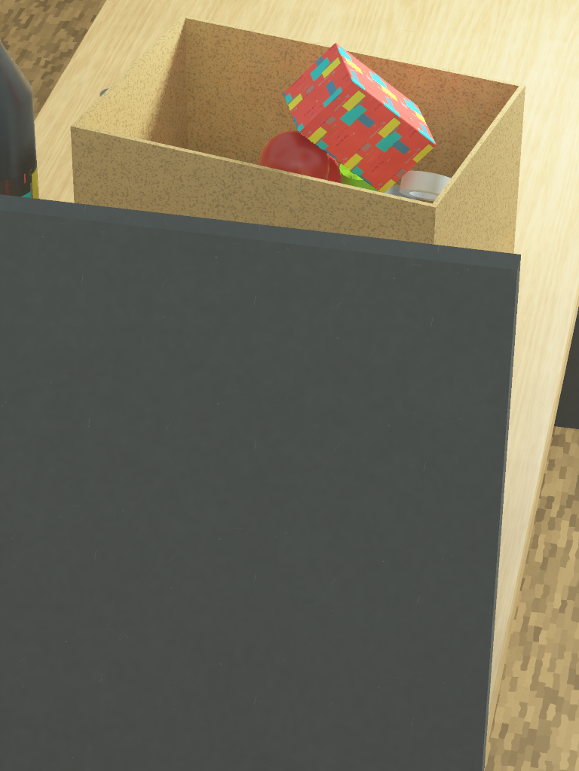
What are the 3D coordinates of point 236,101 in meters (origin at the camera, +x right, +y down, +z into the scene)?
(-0.057, -0.303, 2.676)

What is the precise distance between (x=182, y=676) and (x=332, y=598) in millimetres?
152

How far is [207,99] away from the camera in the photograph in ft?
8.824

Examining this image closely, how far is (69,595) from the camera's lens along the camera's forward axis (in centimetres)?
191.0

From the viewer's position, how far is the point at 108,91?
98.91 inches

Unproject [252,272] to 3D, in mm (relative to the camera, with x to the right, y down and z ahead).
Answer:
(-25, -77, 1707)

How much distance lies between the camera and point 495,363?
67.28 inches

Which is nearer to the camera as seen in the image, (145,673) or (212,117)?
(145,673)

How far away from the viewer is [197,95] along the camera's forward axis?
8.833ft

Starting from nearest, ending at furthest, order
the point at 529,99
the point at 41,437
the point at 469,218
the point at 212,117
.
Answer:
the point at 41,437, the point at 469,218, the point at 212,117, the point at 529,99

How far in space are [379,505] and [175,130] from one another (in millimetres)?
979

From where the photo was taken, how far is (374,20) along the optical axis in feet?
10.246

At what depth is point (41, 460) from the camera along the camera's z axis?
6.036 ft

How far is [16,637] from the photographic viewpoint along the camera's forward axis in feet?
6.386

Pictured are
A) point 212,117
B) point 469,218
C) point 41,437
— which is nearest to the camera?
point 41,437

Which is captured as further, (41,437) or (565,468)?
(565,468)

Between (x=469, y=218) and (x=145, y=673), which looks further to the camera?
(x=469, y=218)

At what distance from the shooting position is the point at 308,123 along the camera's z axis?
2419 mm

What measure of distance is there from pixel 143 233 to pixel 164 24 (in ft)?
4.744

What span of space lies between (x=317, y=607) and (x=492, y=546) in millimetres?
150

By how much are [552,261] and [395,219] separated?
14.14 inches

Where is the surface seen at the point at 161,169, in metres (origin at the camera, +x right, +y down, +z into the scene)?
(-0.124, -0.210, 2.438)

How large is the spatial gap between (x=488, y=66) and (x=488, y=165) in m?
0.584
